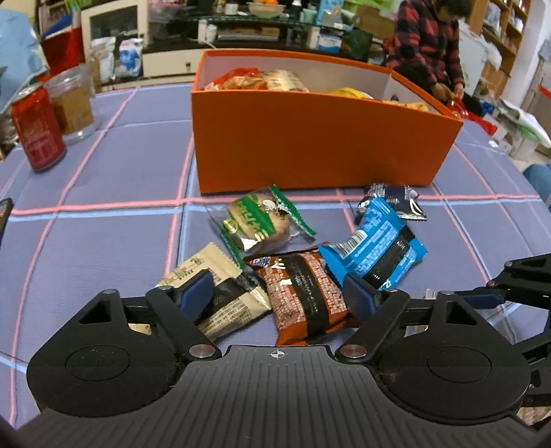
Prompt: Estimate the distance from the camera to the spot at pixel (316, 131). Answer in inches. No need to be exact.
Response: about 8 inches

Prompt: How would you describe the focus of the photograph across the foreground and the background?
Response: The packets in the foreground are fairly sharp, while the background is softer and less distinct.

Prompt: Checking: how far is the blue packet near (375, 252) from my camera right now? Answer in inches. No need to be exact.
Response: about 7 inches

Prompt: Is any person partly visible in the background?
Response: Yes, at the upper right.

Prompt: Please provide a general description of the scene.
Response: Several wrapped packets in various colours lie on a striped, purplish-blue tablecloth, in front of an orange-brown box that holds more packets. Black gripper parts occupy the bottom of the view, and a red can stands at the left. People and assorted household items are visible in the background.

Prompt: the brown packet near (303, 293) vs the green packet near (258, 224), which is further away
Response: the green packet

